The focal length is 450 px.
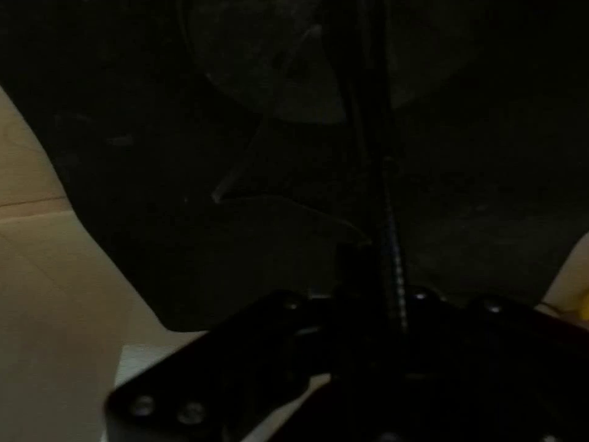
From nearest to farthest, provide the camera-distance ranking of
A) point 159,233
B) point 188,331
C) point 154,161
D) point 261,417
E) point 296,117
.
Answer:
1. point 261,417
2. point 296,117
3. point 154,161
4. point 159,233
5. point 188,331

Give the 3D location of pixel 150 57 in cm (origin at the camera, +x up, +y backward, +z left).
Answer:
(9.4, -25.7, 8.3)

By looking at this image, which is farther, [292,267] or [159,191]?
[292,267]

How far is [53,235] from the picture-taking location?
1.254 ft

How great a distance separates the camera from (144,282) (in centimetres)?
44.5

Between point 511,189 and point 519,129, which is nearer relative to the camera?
point 519,129

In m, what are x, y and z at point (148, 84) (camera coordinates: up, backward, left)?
(0.083, -0.271, 0.088)

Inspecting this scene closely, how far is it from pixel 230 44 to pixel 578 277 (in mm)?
383

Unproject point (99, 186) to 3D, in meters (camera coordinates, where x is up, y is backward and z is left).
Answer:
(0.027, -0.342, 0.149)

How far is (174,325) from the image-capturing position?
520mm

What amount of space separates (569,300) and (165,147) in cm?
41.9

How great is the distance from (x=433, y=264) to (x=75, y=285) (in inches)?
13.83

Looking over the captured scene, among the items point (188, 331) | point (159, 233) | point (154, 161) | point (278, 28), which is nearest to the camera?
point (278, 28)

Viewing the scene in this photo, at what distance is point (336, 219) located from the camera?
0.357 metres

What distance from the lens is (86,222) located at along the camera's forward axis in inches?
14.62

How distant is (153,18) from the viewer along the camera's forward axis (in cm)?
23.8

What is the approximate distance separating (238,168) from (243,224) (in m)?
0.067

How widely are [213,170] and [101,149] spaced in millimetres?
79

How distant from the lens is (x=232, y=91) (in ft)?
0.889

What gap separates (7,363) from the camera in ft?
1.222

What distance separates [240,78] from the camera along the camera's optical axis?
26.4 cm

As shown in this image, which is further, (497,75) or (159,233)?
(159,233)

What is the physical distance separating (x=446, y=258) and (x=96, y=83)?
12.33 inches
